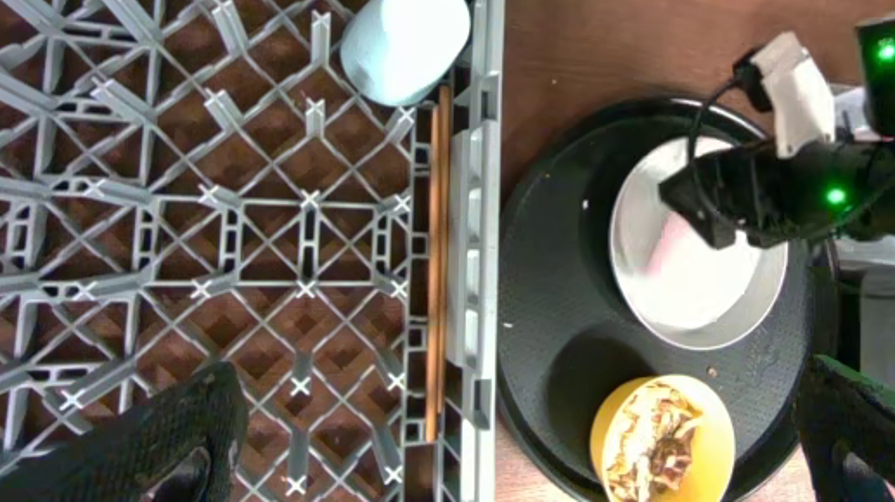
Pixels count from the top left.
What is the distance between the camera and the blue cup? Report lengths in meters.
Answer: 0.337 meters
what correction lines the end effector up with the blue cup? horizontal and vertical
Report lengths in meters.
Answer: Left by 0.071 meters / up by 0.008 meters
